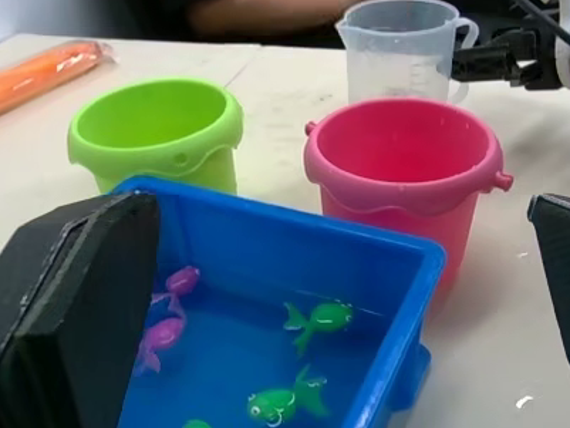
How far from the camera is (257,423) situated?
259 millimetres

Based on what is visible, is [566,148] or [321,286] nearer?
[321,286]

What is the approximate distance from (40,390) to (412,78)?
44.0 cm

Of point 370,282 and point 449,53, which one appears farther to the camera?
point 449,53

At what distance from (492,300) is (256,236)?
14.9cm

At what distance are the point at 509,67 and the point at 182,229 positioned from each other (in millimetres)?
308

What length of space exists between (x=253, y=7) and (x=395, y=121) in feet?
2.02

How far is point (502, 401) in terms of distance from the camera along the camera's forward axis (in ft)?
0.89

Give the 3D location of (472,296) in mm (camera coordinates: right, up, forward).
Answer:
(114, -50, 332)

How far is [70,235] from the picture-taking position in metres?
0.07

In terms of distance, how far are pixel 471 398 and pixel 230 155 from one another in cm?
20.9

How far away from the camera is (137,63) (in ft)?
2.37

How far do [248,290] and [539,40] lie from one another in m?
0.31

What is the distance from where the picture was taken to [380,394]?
19.9 centimetres

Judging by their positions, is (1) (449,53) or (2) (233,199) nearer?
(2) (233,199)

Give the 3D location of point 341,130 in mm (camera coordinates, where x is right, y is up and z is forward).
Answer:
(36, 52, 352)

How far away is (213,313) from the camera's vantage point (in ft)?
1.06

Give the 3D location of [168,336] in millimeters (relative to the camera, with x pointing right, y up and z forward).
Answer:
(-65, -68, 310)

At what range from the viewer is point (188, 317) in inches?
12.79

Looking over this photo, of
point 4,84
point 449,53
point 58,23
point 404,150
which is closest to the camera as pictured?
point 404,150

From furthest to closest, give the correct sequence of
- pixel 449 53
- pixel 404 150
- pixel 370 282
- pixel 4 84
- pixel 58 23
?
pixel 58 23, pixel 4 84, pixel 449 53, pixel 404 150, pixel 370 282

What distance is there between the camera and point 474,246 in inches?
14.52

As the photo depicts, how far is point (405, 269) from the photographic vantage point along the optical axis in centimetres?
26.3
